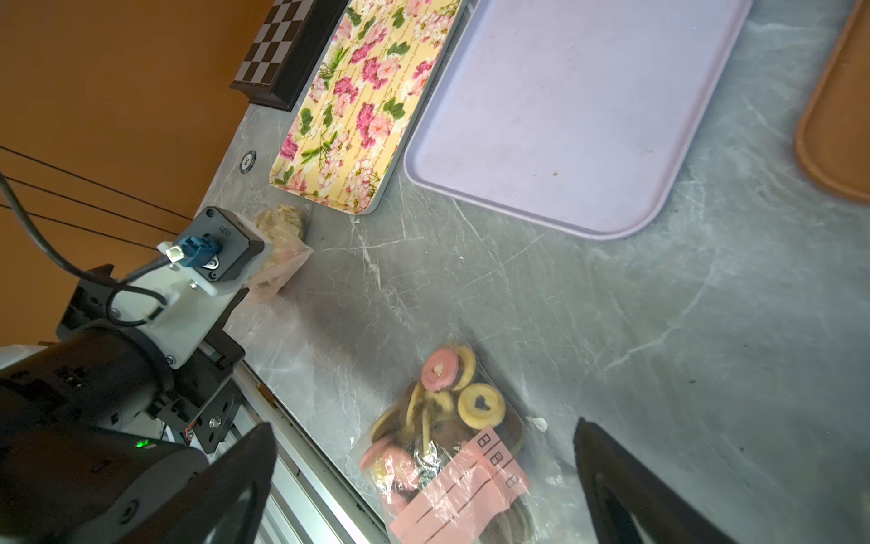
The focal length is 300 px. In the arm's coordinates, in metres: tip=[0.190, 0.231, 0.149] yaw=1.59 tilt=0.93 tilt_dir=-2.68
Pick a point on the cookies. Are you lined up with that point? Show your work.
Cookies: pixel (479, 404)
Spot straight below the gripper: (527, 411)
Error right in the picture ≈ -0.025 m
Error up in the picture ≈ 0.004 m
Picture right, in the arm's axes = (cos(yaw), sin(yaw)) = (cos(1.59), sin(1.59)) = (-0.019, 1.000)
Picture up, in the arm's axes = (-sin(yaw), cos(yaw)) = (-1.000, -0.019)
Move = error right × picture right + error up × picture up = -0.025 × (-0.019, 1.000) + 0.004 × (-1.000, -0.019) = (-0.004, -0.025) m
Goal = tip + move = (0.190, 0.231) + (-0.004, -0.025) = (0.186, 0.206) m
Distance to move = √((-0.004)² + (-0.025)²) = 0.025 m
Lined up (within 0.02 m)? 0.025 ≥ 0.02, so no
